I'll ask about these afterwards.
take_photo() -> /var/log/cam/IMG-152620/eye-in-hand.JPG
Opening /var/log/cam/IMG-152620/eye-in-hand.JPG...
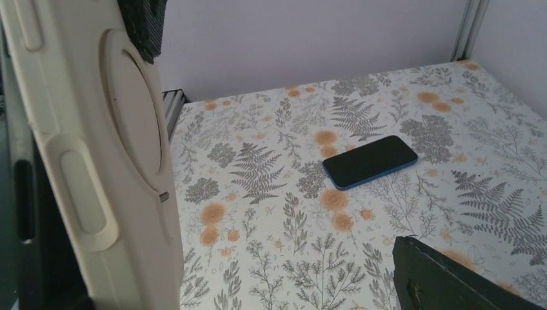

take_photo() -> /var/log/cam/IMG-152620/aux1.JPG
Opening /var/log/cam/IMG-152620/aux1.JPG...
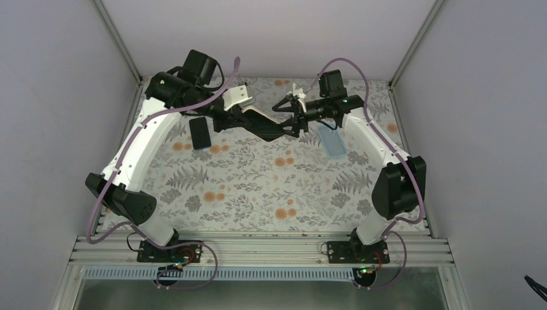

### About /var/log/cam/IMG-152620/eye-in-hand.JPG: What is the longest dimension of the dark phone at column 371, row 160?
About 14.8 cm.

